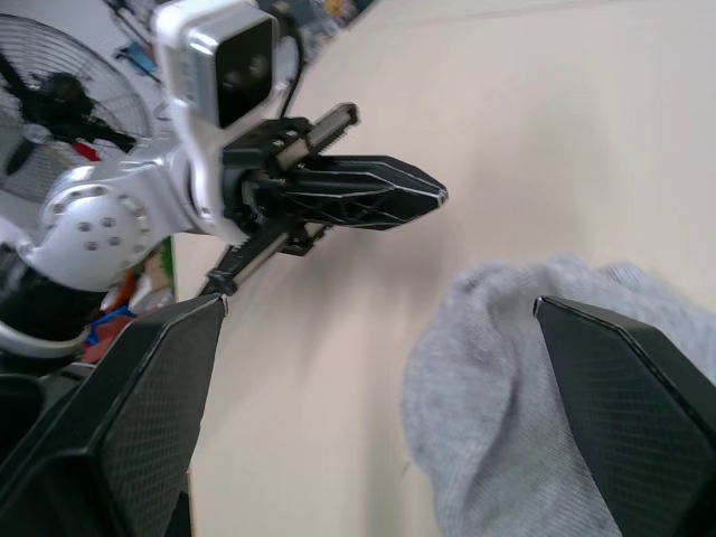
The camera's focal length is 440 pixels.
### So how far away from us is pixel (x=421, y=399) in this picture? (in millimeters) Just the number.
170

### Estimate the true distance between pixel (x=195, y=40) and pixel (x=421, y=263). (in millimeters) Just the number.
143

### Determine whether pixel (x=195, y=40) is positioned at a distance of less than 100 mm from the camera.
No

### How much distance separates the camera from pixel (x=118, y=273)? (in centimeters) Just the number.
26.0

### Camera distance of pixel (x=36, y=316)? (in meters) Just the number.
0.252

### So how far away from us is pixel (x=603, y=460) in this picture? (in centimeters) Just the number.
7.9

